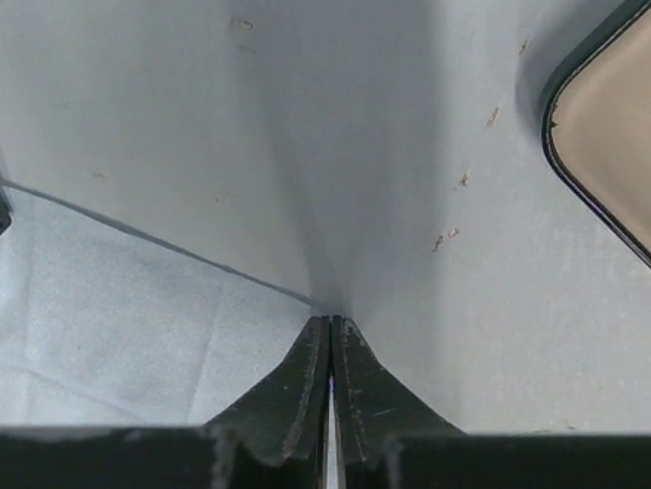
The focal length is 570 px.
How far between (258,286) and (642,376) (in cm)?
10.2

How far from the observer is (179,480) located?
0.033 meters

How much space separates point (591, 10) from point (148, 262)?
12.3 centimetres

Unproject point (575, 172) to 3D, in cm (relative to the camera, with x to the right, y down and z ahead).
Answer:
(5.5, -1.6, 12.4)

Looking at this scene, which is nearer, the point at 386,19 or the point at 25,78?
the point at 386,19

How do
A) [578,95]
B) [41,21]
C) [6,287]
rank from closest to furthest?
[578,95], [41,21], [6,287]

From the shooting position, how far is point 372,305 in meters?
0.150

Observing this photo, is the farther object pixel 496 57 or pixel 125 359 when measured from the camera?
pixel 125 359

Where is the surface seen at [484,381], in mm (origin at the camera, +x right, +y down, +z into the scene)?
(43, 37, 152)

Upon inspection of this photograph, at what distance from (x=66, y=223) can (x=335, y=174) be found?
0.258 ft

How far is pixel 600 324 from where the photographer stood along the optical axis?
0.138 meters

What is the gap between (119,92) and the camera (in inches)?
5.58

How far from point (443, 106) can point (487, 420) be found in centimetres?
8.7

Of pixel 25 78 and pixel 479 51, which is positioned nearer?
pixel 479 51

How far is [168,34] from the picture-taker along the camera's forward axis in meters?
0.133

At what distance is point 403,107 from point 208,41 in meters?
0.047

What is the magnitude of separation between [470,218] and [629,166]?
0.036 m

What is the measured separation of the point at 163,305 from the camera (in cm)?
16.5

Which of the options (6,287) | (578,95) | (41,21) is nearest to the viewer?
(578,95)

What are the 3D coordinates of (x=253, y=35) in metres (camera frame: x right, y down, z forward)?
(-0.016, -0.046, 0.129)

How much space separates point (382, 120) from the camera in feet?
0.428

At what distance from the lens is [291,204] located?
0.471 feet

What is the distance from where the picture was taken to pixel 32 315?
178mm
